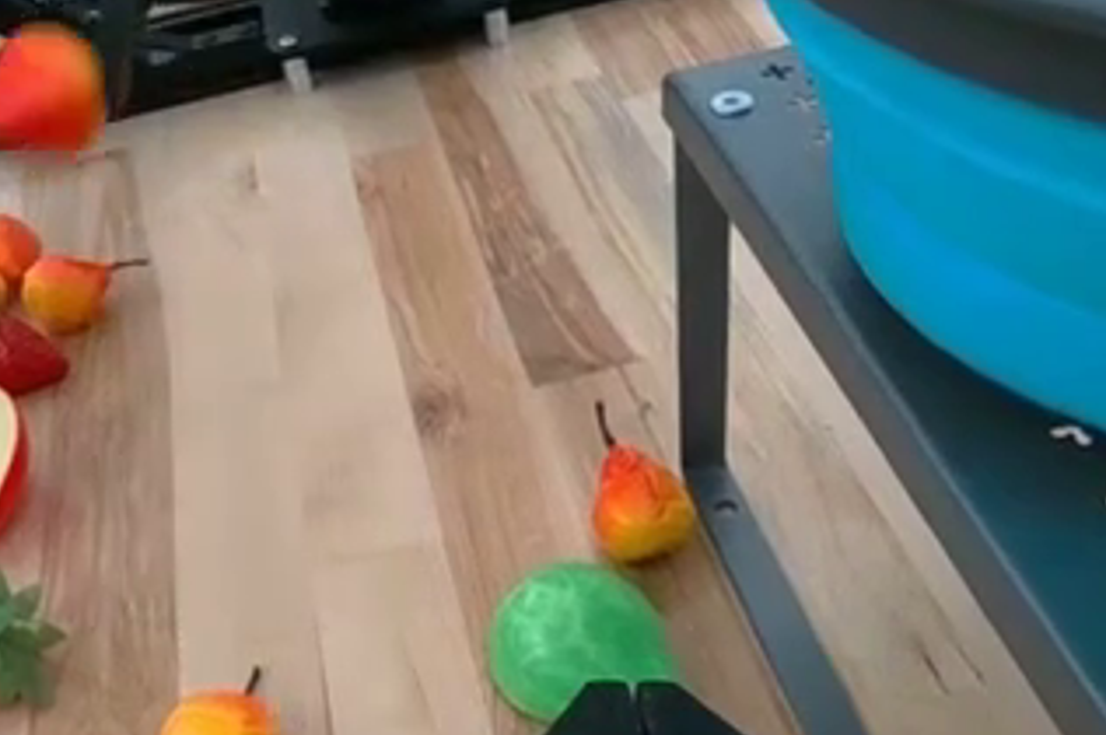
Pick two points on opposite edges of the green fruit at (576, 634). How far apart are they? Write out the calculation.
True size ≈ 4.7 cm
Opposite edges: (492, 661), (652, 610)
Apparent size = sqrt((652 - 492)^2 + (661 - 610)^2) = 168 px
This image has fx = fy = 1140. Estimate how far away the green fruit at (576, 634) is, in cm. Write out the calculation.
Depth = focal length * true size / apparent size = 1140 * 4.7 / 168 = 31.9 cm
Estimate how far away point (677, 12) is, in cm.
59.6
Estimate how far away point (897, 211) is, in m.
0.165
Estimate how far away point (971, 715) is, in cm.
30.1
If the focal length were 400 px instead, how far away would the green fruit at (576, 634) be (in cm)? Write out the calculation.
Depth = focal length * true size / apparent size = 400 * 4.7 / 168 = 11.2 cm
